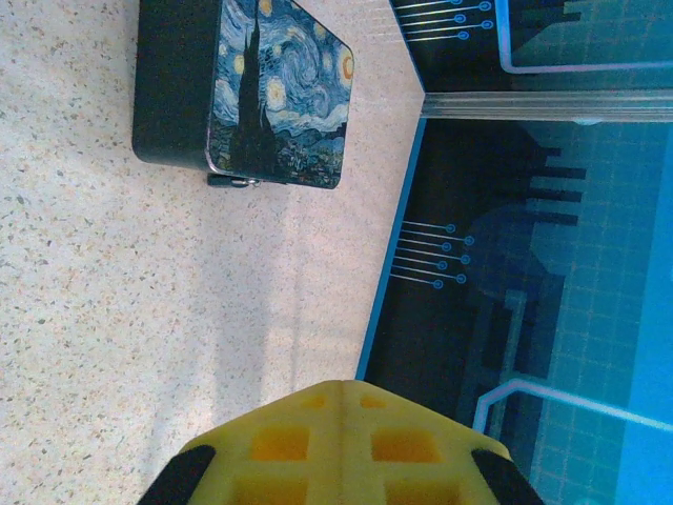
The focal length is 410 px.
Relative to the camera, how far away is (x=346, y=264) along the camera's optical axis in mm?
614

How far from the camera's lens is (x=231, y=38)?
0.246 meters

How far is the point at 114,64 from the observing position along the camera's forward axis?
0.261m

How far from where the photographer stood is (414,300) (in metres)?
0.781

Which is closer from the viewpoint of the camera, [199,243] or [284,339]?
[199,243]

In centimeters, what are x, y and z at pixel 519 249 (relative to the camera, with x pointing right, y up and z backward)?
(32.7, 0.4, -72.6)

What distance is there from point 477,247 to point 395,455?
0.731 meters

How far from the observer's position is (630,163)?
684 millimetres

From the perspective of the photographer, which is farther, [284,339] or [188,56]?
[284,339]

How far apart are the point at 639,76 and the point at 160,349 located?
0.791 meters

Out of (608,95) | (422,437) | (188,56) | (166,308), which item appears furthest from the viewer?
(608,95)

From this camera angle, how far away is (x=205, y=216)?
13.84 inches

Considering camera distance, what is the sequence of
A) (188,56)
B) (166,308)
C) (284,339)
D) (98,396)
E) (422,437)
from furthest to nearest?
(284,339) > (166,308) > (98,396) > (188,56) > (422,437)

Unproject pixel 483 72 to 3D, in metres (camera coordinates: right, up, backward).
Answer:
(0.266, 0.326, -0.737)

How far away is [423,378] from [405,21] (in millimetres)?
611

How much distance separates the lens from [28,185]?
0.753 feet

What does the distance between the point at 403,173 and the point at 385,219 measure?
0.108 metres

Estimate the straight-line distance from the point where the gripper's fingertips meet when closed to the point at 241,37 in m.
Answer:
0.240

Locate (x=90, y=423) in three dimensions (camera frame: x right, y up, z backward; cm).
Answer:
(-17.4, -12.1, -28.6)

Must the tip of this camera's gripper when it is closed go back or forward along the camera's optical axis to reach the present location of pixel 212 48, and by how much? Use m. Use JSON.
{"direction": "forward", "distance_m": 0.145}

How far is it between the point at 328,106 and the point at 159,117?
147mm

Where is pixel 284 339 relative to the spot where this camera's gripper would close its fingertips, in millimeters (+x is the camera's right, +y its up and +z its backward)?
(-64, -71, -401)

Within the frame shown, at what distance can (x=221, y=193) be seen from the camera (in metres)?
0.364

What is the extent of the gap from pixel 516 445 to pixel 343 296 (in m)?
0.374

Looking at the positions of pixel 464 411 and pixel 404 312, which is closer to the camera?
pixel 464 411

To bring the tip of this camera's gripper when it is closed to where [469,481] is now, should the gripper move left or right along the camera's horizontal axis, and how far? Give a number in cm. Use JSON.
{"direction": "right", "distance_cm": 1.7}

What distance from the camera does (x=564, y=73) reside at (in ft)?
2.255
